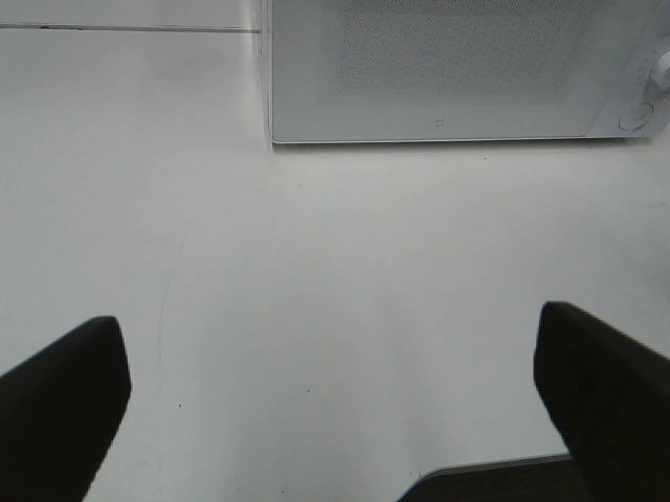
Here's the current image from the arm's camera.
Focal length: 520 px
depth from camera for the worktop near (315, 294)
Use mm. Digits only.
432
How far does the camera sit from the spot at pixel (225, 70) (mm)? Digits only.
630
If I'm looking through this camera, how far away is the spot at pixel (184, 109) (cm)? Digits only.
57.5
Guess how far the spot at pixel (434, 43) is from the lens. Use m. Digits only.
0.464
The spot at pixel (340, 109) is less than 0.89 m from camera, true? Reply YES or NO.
YES.
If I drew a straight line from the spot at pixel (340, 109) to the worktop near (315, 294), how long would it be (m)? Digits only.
0.188
